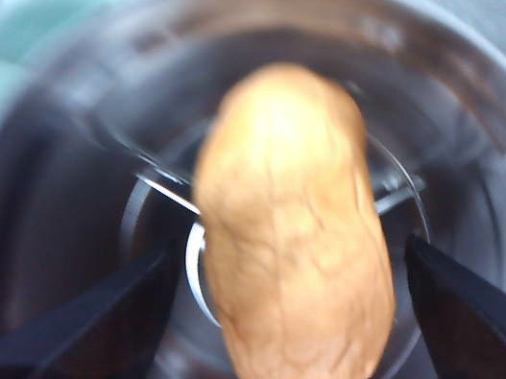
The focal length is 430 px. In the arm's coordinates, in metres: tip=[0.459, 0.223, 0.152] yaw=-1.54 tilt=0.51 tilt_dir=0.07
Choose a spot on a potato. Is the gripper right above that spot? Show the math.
Potato: pixel (290, 206)
Where the gripper would land: (295, 251)
Gap right in the image ~ -0.002 m
Gap up in the image ~ 0.012 m
Image right, in the arm's axes = (cos(yaw), sin(yaw)) = (cos(-1.54), sin(-1.54)) = (0.031, -1.000)
Image up, in the arm's axes = (-sin(yaw), cos(yaw)) = (1.000, 0.031)
Move = gap right * image right + gap up * image up = -0.002 * (0.031, -1.000) + 0.012 * (1.000, 0.031) = (0.012, 0.002) m
Goal = tip + move = (0.459, 0.223) + (0.012, 0.002) = (0.471, 0.225) m
Distance to move = sqrt(0.012**2 + 0.002**2) = 0.012 m
Lined up (within 0.02 m)? 0.012 < 0.02, so yes
